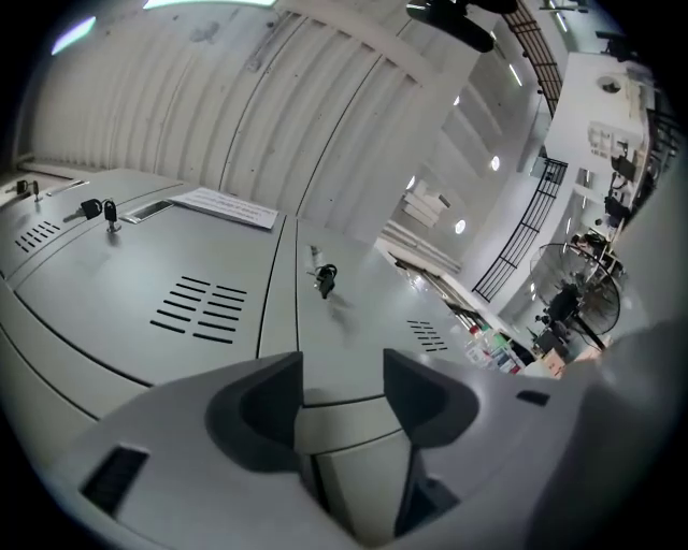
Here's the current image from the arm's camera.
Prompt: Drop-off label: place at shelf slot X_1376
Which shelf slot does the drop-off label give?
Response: Shelf slot X_1376

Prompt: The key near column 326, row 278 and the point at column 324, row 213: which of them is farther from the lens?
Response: The point at column 324, row 213

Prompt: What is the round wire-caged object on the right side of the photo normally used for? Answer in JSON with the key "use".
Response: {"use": "blowing air to cool people or a room"}

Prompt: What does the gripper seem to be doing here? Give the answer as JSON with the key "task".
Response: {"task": "reaching toward the front of a metal cabinet with its jaws open and empty"}

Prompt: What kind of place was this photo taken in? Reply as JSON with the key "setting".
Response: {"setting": "indoor workshop or storage area"}

